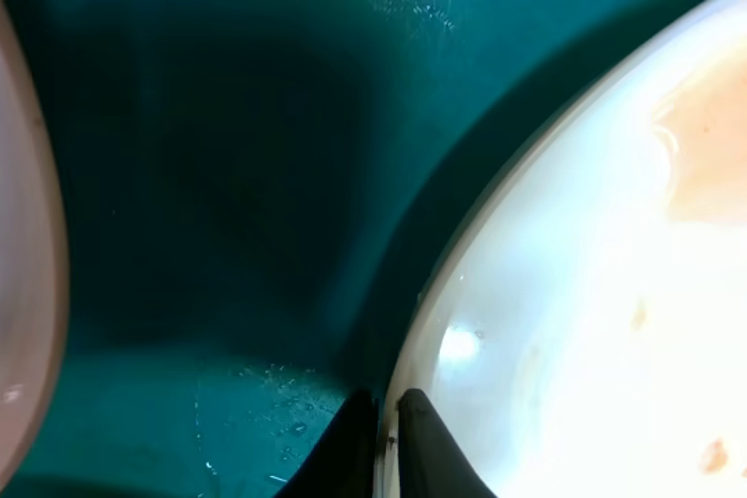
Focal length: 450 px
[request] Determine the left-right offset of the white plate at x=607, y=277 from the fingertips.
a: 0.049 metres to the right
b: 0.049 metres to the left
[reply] a: 0.049 metres to the right
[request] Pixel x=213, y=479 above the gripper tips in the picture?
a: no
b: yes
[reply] a: no
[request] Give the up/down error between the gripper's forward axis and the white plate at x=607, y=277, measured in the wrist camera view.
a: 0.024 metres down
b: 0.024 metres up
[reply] b: 0.024 metres up
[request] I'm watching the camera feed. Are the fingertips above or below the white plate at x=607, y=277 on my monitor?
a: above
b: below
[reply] b: below
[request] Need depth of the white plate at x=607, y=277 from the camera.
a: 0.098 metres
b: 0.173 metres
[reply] a: 0.098 metres
